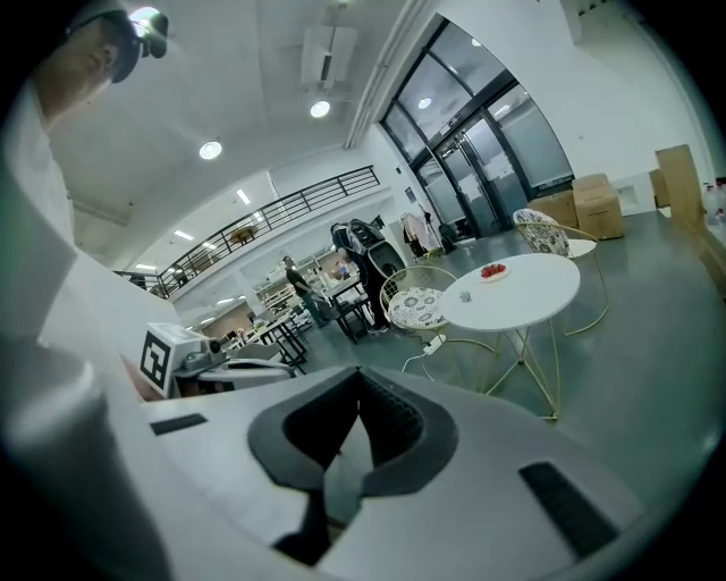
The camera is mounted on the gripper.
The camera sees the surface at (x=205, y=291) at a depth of 3.88m.
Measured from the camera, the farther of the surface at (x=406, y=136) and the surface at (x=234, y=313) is the surface at (x=234, y=313).
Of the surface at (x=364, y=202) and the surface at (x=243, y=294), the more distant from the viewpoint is the surface at (x=364, y=202).
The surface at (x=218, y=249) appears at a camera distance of 3.99m.
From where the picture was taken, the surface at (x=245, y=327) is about 4.27m away.
